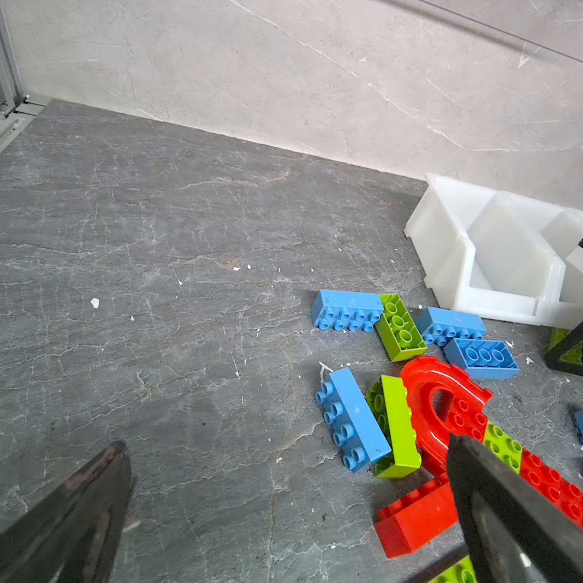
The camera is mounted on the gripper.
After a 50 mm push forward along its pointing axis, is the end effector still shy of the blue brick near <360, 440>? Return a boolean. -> true
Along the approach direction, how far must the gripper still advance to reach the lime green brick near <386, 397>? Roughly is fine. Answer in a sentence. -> Counting only the direction the gripper points, the lime green brick near <386, 397> is ahead of the jaw tips by 13 cm.
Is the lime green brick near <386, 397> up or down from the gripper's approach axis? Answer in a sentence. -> To aim directly at the lime green brick near <386, 397>, the end effector must shift, in its own frame, down.
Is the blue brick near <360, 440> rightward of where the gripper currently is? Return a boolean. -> true
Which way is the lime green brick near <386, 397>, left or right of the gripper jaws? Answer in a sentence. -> Aligning the TCP with the lime green brick near <386, 397> requires a shift to the right.
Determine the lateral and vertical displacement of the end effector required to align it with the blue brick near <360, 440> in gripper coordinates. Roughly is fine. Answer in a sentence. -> To center the blue brick near <360, 440> on the tool axis, the gripper moves 5 cm to the right and 11 cm down.
